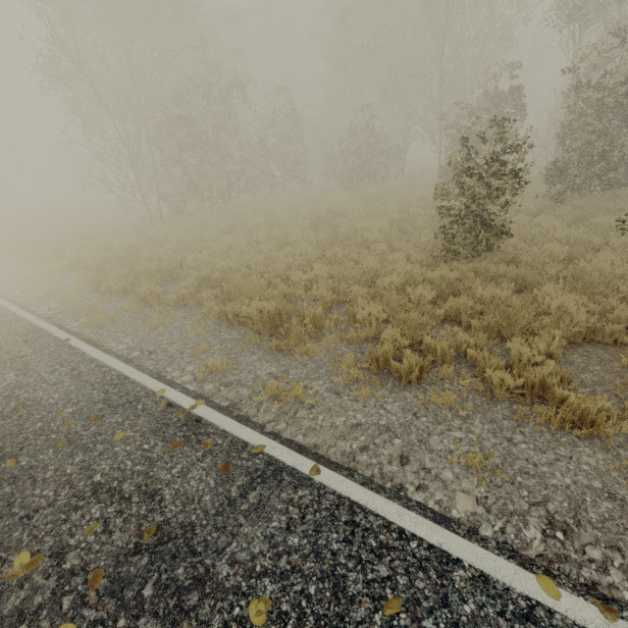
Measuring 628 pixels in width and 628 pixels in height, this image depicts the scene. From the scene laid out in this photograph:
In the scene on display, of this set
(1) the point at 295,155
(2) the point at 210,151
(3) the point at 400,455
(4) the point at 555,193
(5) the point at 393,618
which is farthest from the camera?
(1) the point at 295,155

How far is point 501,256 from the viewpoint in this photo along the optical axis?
299 inches

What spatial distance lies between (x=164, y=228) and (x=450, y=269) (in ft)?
45.1

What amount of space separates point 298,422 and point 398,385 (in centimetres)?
146

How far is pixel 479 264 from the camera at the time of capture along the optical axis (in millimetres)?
6766

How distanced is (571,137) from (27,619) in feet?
49.8

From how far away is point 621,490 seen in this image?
282 centimetres

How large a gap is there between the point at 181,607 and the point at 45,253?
14637mm

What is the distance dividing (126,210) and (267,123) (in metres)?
11.0

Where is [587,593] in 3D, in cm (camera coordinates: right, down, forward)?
(188, 192, 216)

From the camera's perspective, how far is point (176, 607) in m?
2.21

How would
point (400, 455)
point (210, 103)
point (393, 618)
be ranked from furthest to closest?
point (210, 103), point (400, 455), point (393, 618)

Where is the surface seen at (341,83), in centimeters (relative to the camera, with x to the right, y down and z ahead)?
(207, -1707, 2330)

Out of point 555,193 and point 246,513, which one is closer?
point 246,513

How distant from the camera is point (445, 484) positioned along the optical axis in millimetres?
3010

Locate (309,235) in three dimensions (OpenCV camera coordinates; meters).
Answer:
(-0.15, -2.68, 10.65)

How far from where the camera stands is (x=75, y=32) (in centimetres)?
1756

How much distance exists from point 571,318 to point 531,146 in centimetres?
299

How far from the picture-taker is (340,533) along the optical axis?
257 cm

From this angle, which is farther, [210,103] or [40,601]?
[210,103]

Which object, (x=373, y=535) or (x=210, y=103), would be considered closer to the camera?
(x=373, y=535)

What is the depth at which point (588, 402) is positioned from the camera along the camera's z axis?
3.30 meters

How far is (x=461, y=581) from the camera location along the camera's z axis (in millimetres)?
2230
